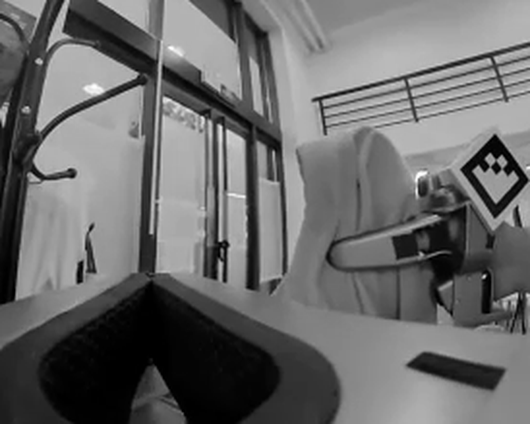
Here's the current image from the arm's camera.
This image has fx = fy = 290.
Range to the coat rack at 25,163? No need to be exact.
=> About 1 foot
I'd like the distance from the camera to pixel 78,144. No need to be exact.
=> About 5 feet
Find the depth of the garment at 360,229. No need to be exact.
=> About 1 foot
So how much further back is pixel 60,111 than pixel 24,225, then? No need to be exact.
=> About 2 feet
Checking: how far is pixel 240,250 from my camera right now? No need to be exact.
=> About 10 feet
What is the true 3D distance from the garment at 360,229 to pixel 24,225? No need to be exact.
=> About 3 feet
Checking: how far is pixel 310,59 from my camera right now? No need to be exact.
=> About 17 feet
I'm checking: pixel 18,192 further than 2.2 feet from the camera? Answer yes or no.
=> No
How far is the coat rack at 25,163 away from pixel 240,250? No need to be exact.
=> About 9 feet
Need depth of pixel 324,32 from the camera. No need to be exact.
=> About 16 feet
